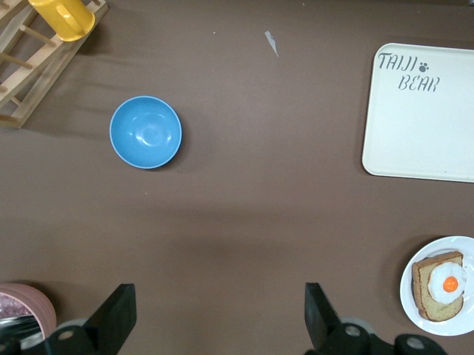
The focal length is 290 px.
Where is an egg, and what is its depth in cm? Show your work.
Position in the image: (446, 284)
Edge pixels: (443, 302), (451, 262)
Size in the image = sqrt((451 - 443)**2 + (302 - 262)**2) = 41 px
Physical size ~ 9.0 cm
Distance from the camera = focal length * physical size / size in the image = 290 * 9.0 / 41 = 63.7 cm
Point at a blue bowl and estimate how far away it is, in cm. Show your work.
Position in the image: (145, 125)
Edge pixels: (109, 132), (181, 132)
Size in the image = 181 - 109 = 72 px
Physical size ~ 13.5 cm
Distance from the camera = focal length * physical size / size in the image = 290 * 13.5 / 72 = 54.4 cm
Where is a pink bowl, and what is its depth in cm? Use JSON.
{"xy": [27, 295], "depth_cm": 55.3}
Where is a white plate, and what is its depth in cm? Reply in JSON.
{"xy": [460, 325], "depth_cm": 62.3}
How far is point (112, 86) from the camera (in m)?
0.575
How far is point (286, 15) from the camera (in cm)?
56.6
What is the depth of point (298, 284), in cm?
62.8
